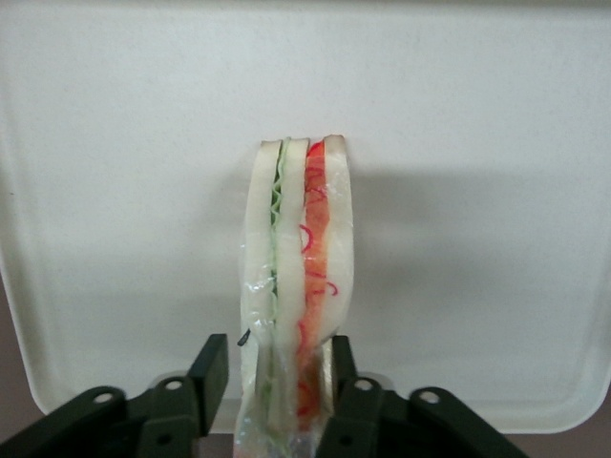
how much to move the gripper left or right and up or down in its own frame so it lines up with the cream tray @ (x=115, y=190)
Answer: 98mm to the left / 69mm up.
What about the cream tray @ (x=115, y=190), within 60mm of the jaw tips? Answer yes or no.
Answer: No.
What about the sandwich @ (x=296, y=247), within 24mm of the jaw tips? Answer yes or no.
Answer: No.
